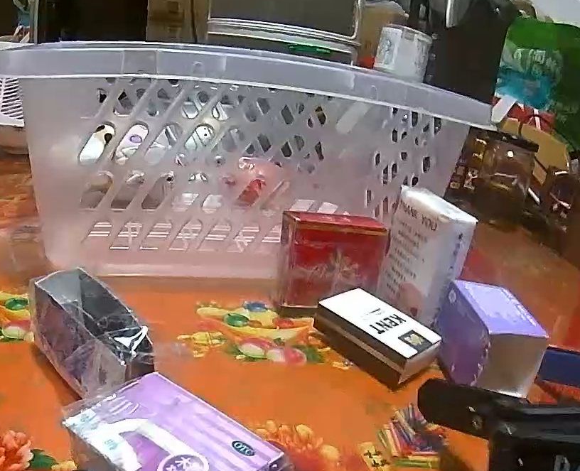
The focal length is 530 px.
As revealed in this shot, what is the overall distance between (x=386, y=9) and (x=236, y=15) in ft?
1.562

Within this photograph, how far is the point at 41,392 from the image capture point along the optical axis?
0.192 meters

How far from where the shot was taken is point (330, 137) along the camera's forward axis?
0.281m

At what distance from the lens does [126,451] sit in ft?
0.403

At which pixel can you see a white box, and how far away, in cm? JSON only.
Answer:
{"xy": [427, 251], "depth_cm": 27.3}

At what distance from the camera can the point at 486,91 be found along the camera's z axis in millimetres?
721

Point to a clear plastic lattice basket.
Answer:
(224, 159)

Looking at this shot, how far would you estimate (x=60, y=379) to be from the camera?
202 millimetres

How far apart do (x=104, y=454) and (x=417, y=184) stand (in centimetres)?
24.6

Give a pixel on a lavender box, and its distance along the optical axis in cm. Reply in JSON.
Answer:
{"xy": [491, 337], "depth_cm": 23.0}

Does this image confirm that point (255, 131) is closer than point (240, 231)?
Yes

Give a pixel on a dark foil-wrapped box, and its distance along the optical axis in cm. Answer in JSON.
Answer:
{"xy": [86, 333], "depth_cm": 17.5}

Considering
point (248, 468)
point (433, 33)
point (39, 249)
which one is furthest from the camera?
point (433, 33)

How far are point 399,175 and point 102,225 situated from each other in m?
0.170

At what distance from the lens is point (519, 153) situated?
541 mm

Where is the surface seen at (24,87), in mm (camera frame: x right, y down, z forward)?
(-126, -81, 234)

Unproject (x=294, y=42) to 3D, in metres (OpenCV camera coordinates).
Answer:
(0.016, -0.272, 0.712)

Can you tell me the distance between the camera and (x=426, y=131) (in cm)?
29.6

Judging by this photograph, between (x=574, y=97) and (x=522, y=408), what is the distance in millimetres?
1143

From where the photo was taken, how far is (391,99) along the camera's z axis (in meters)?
0.273

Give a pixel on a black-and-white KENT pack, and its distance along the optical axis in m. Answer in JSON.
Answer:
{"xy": [377, 333], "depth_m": 0.251}

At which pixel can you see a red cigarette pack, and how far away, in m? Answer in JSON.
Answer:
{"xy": [331, 266], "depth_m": 0.290}

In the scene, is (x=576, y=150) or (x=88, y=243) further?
(x=576, y=150)
